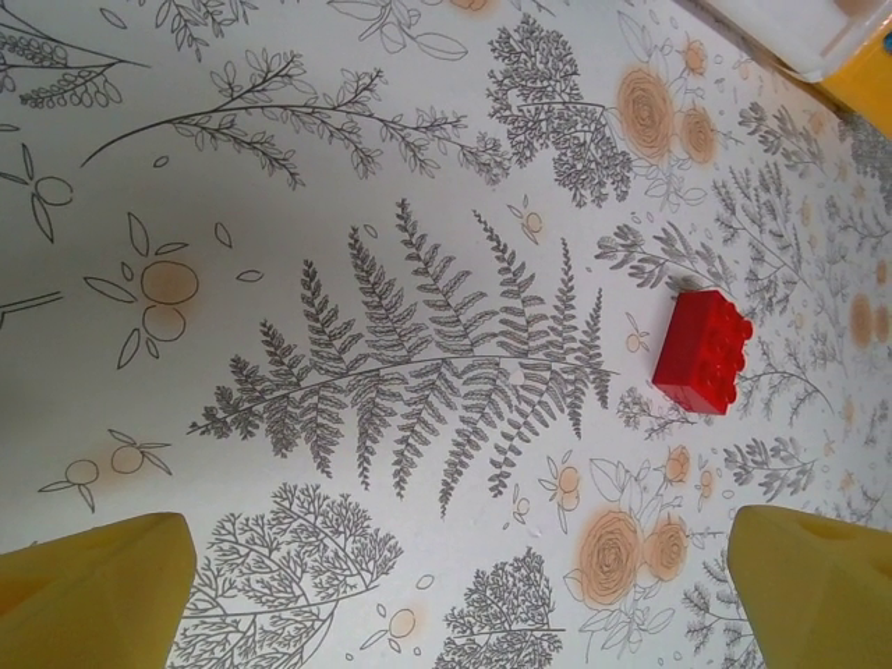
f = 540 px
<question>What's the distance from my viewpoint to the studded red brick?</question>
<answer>233mm.</answer>
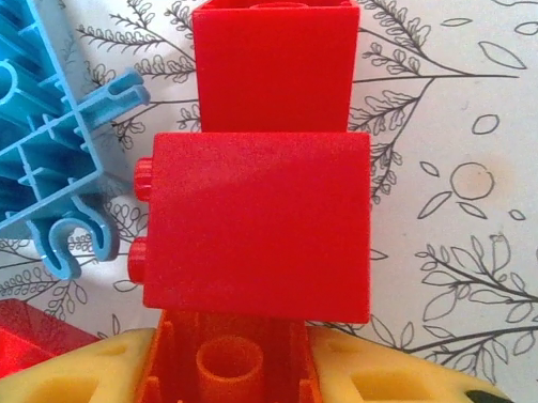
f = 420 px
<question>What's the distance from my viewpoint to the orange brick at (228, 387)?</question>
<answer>78mm.</answer>
